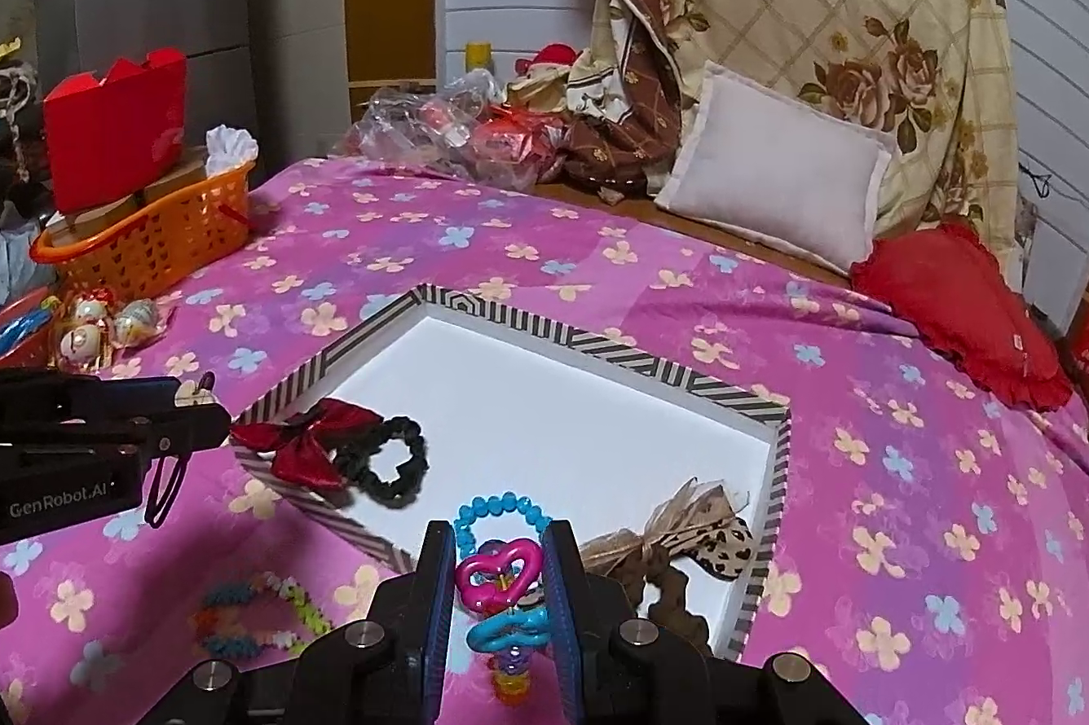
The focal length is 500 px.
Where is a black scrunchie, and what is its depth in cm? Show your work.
Pixel: (350, 458)
Edges: (354, 486), (425, 444)
Span in the image = √((425 − 354)² + (486 − 444)²) = 82 px
Real span ≈ 5.4 cm
Depth = focal length × real span ÷ span in the image = 500 × 5.4 ÷ 82 = 32.9 cm
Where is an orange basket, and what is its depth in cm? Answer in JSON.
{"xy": [200, 222], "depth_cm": 53.6}
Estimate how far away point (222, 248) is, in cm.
58.9
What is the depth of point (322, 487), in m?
0.275
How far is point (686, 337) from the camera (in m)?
0.450
